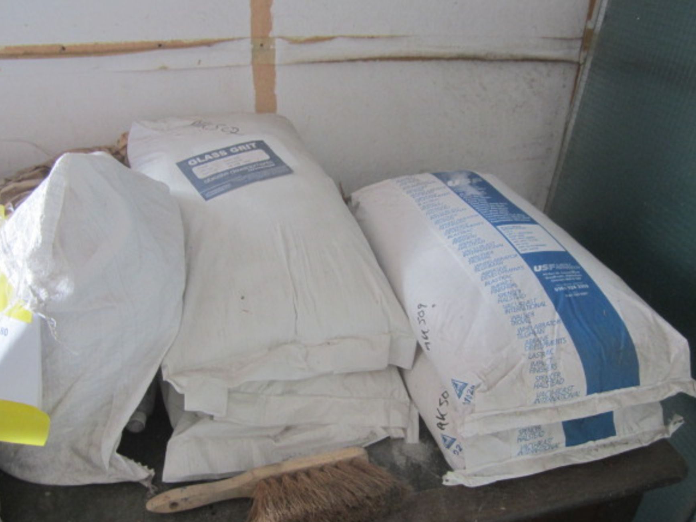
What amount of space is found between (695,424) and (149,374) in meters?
0.89

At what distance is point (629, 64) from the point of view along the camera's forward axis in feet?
3.65

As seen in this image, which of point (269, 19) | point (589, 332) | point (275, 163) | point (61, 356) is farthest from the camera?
point (269, 19)

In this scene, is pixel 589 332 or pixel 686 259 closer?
pixel 589 332

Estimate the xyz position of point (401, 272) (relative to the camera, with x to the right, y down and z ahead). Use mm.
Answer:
(76, 16, 826)

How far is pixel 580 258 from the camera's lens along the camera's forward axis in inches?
31.7

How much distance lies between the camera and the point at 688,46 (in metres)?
0.97

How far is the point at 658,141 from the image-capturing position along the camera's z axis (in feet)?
3.38

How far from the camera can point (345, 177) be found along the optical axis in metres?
1.24

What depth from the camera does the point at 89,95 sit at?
1.01 meters

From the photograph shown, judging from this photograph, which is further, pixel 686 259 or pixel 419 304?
pixel 686 259

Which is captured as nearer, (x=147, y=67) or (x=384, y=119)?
(x=147, y=67)

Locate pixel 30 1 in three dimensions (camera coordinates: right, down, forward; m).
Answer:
(-0.50, -0.41, 0.91)

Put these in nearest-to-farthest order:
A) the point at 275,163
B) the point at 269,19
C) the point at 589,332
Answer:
the point at 589,332 < the point at 275,163 < the point at 269,19

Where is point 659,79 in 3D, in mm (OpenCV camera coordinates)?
(546, -319, 1029)

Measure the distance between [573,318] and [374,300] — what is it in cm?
25

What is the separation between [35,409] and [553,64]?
1.15 m

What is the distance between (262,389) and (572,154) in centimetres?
92

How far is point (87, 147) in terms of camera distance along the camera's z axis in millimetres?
1017

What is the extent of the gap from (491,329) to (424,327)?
0.09 m

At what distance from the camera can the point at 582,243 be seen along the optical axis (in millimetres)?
1267

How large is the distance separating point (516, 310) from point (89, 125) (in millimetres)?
799

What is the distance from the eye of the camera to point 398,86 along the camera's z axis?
117cm
